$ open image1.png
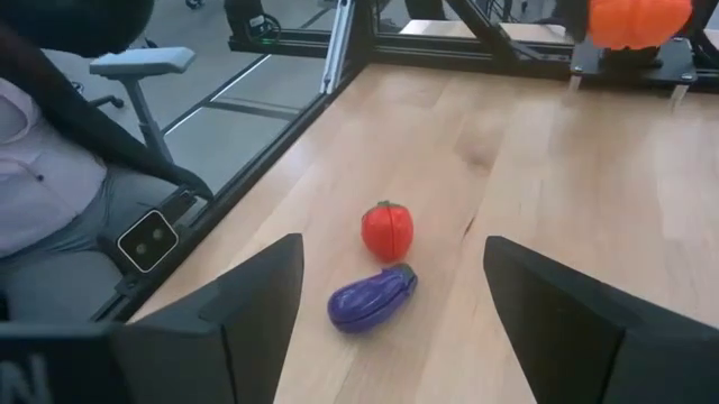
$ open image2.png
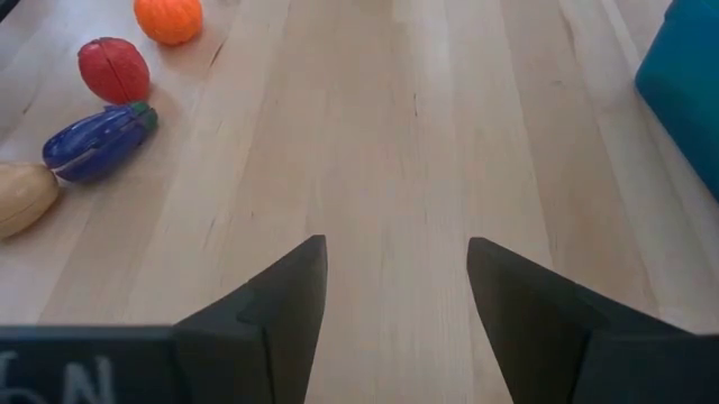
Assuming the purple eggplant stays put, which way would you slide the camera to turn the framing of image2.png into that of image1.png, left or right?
left
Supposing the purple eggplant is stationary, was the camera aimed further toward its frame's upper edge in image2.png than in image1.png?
no
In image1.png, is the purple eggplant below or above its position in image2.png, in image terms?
below
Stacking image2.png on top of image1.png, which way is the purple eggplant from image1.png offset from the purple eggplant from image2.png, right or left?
right
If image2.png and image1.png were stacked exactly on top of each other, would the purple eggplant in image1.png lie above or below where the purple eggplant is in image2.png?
below
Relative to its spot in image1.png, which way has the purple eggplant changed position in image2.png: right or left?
left
